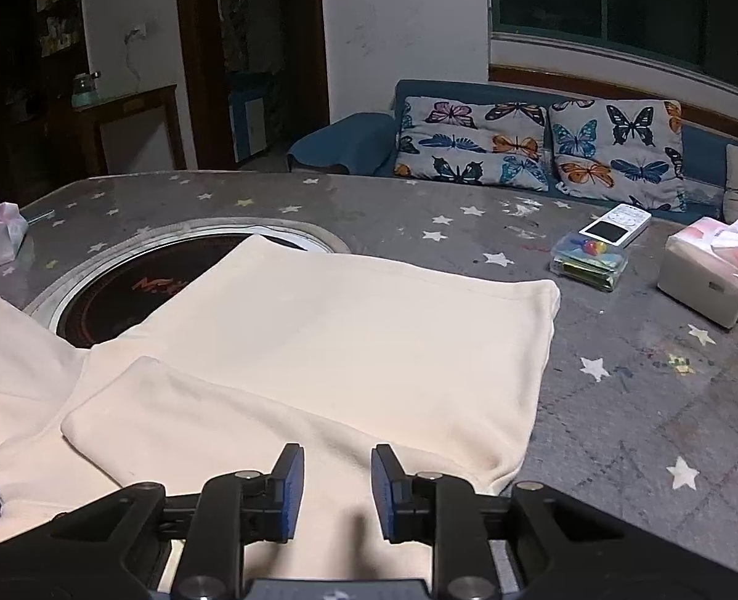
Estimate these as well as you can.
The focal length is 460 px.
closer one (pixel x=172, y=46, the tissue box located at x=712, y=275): The tissue box located at x=712, y=275
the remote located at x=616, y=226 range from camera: 45.1 cm
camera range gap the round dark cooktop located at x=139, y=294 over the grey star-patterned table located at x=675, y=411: 14.0 cm
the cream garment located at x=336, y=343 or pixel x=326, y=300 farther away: Pixel x=326, y=300
